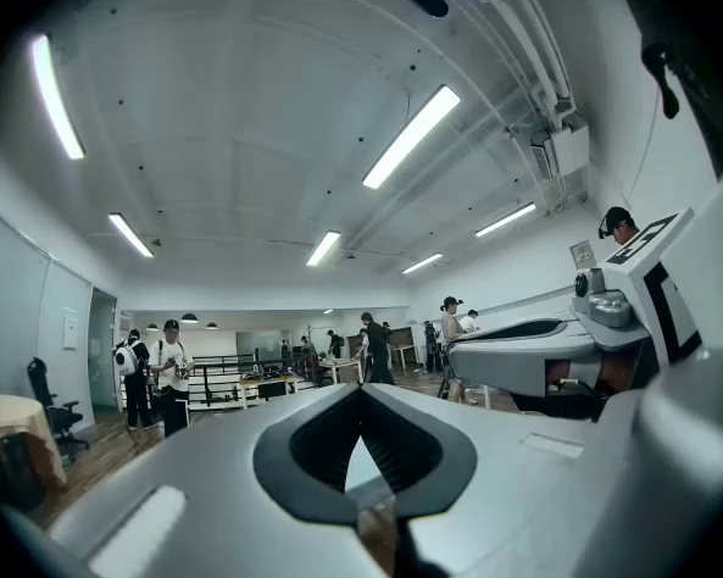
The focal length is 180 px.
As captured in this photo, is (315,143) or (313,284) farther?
(313,284)

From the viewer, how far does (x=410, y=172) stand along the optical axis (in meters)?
2.573

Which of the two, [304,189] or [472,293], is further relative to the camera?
[472,293]

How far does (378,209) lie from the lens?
3358mm

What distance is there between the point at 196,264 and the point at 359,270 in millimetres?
4342

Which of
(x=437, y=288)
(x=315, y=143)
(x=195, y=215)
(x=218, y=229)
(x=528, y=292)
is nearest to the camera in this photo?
(x=315, y=143)

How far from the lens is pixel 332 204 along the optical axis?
10.391 feet

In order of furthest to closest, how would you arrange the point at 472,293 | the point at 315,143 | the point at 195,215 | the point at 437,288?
the point at 437,288 → the point at 472,293 → the point at 195,215 → the point at 315,143

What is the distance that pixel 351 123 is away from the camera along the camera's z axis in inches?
71.49

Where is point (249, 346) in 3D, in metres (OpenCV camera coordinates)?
(-4.400, 2.256, 6.372)

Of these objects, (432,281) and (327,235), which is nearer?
(327,235)

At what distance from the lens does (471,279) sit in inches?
186.13

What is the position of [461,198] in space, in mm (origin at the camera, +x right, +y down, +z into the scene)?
(1884, -1729, 3055)

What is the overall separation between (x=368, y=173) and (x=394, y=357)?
6.480m

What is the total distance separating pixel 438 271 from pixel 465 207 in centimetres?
254.5

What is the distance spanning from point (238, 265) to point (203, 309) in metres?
1.285

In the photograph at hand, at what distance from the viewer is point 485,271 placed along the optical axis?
173.31 inches

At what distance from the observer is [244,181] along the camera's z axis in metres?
2.318

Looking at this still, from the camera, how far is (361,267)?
564.1cm

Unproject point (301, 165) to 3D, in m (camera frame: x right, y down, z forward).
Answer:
(-0.849, -1.782, 2.302)

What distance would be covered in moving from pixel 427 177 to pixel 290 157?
2.078 metres

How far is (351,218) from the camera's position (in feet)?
11.806

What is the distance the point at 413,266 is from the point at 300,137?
380.2 cm
